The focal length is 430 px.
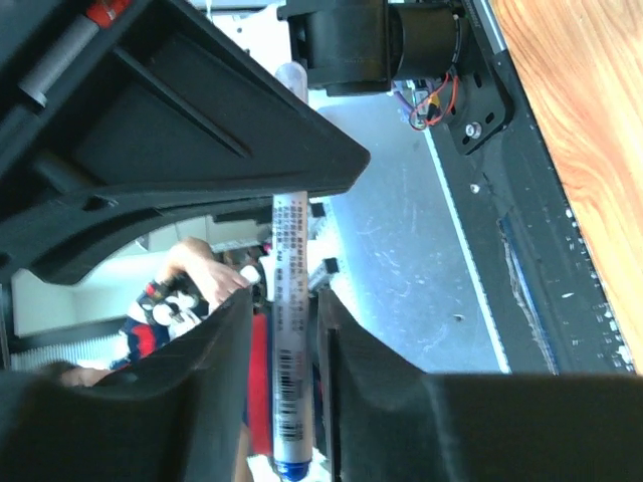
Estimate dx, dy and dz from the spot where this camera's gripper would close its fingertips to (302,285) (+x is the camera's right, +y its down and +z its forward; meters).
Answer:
(0.007, -0.005, -0.018)

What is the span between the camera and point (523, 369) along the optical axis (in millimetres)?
370

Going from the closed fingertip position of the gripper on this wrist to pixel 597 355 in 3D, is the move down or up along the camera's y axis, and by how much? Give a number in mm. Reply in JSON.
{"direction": "down", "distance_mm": 60}

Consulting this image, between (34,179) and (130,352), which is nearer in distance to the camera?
(34,179)

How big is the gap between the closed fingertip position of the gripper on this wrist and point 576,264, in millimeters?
246

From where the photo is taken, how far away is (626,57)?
0.251m

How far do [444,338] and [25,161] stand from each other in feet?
1.458

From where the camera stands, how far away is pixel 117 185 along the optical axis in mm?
122

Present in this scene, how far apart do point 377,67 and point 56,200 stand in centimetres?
27.0

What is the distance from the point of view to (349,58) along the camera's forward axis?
32.0 cm

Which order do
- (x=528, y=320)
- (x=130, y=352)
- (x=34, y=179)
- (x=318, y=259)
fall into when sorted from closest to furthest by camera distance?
1. (x=34, y=179)
2. (x=528, y=320)
3. (x=318, y=259)
4. (x=130, y=352)

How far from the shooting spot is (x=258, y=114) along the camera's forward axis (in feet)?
0.440

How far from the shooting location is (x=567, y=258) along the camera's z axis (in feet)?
1.025

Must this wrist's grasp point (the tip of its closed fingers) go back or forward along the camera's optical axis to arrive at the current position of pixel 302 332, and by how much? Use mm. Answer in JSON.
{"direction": "back", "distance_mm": 22}

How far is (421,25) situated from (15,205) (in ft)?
1.071

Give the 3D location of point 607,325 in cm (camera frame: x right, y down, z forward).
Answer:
(18.8, 5.6, 29.0)

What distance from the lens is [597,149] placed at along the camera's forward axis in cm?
27.7

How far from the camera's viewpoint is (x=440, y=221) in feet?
1.488

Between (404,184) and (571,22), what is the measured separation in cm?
25.1

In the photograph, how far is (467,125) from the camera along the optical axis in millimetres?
378

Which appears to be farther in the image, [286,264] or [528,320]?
[528,320]

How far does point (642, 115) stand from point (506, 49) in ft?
0.396

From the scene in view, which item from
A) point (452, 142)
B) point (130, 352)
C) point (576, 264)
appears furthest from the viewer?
point (130, 352)

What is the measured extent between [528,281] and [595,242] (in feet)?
0.231

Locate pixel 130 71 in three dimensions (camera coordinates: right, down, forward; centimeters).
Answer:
(-5.8, -5.1, 12.7)

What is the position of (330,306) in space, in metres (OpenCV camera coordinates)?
(0.002, 0.018, 0.117)

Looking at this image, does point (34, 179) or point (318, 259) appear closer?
point (34, 179)
